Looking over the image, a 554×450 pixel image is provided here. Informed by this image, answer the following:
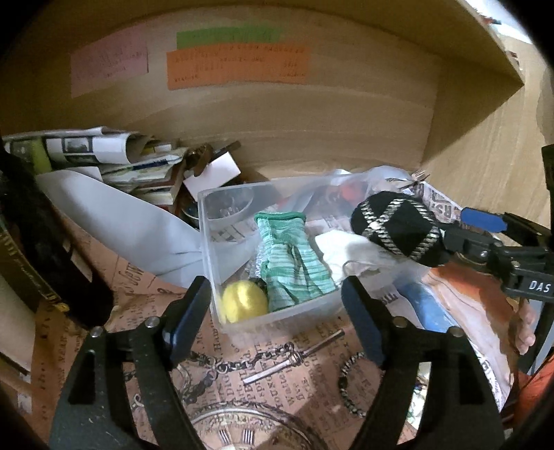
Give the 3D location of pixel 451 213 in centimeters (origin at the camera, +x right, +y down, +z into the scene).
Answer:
(38.1, -2.6, 35.1)

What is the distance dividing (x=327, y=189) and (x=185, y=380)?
0.944 ft

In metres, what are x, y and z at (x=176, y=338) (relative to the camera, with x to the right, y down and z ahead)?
(-0.039, 0.044, 0.067)

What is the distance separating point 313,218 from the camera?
321 mm

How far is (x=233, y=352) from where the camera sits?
16.7cm

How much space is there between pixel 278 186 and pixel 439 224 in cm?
18.7

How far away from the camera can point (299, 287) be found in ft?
0.586

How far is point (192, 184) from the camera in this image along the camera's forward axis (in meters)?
0.259

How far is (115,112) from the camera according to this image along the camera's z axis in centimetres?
22.0

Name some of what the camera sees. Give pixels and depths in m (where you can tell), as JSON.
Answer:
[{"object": "clear plastic bin", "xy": [207, 263]}, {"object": "white cloth", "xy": [353, 248], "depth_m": 0.203}, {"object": "green knit cloth", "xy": [290, 263], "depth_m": 0.182}, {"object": "yellow felt ball", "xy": [244, 300], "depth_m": 0.161}]

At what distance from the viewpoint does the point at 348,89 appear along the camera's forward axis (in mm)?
291

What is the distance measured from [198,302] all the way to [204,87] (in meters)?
0.287

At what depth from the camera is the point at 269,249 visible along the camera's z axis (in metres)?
0.193

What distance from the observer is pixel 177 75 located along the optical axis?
0.727ft

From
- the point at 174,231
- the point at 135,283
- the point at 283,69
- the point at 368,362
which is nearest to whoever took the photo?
the point at 368,362

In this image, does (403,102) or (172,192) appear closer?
(172,192)

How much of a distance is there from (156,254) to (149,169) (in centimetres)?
9.5

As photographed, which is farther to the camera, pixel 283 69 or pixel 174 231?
pixel 283 69
